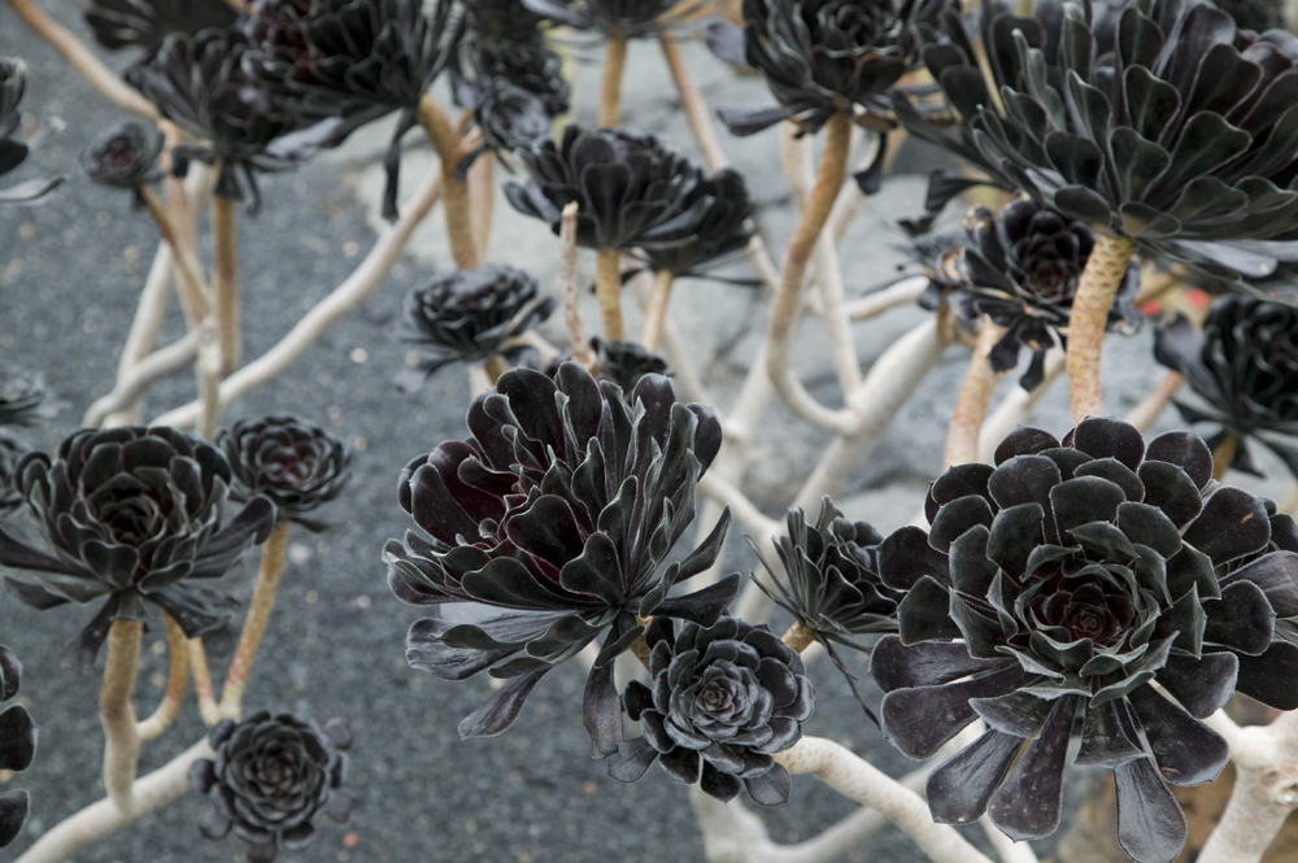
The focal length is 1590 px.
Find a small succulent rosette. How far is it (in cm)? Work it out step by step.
Location: (718, 709)
Endpoints: (609, 758), (809, 683)
Size in the image = √((809 - 609)² + (758 - 683)²) = 214 px
Actual size ≈ 9.3 cm
Depth = focal length · actual size / size in the image = 1590 · 9.3 / 214 = 69.1 cm
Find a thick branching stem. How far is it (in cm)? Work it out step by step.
Location: (797, 278)
Endpoints: (792, 408), (833, 114)
Size in the image = √((833 - 792)² + (408 - 114)²) = 297 px
Actual size ≈ 19.2 cm
Depth = focal length · actual size / size in the image = 1590 · 19.2 / 297 = 102.8 cm
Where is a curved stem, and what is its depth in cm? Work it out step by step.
Location: (255, 618)
Endpoints: (226, 717), (286, 519)
Size in the image = √((286 - 226)² + (717 - 519)²) = 207 px
Actual size ≈ 13.1 cm
Depth = focal length · actual size / size in the image = 1590 · 13.1 / 207 = 100.6 cm
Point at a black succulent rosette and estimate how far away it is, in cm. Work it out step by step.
Location: (554, 537)
Endpoints: (461, 732), (663, 378)
Size in the image = √((663 - 461)² + (732 - 378)²) = 408 px
Actual size ≈ 16.9 cm
Depth = focal length · actual size / size in the image = 1590 · 16.9 / 408 = 65.9 cm
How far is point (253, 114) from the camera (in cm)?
109.3
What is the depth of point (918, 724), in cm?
63.7
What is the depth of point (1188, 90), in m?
0.712
